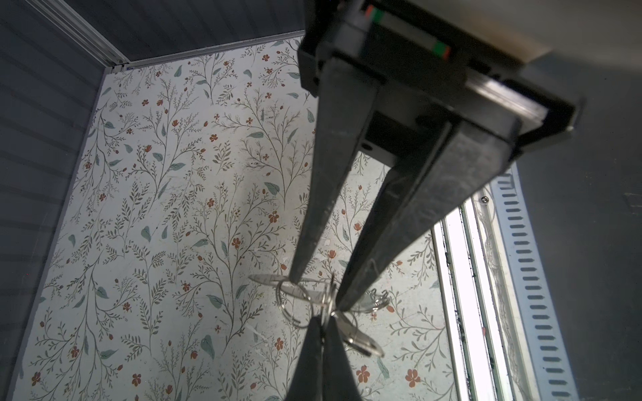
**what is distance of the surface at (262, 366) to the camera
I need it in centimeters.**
Its depth is about 32.7 cm.

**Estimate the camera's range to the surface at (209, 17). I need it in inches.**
Maybe 20.5 in.

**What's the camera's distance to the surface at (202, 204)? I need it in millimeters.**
Approximately 417 mm.

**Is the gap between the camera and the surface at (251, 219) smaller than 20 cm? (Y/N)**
N

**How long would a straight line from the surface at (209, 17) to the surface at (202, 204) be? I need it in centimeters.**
That's roughly 41.7 cm.

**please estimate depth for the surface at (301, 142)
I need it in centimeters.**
Close to 41.7 cm.

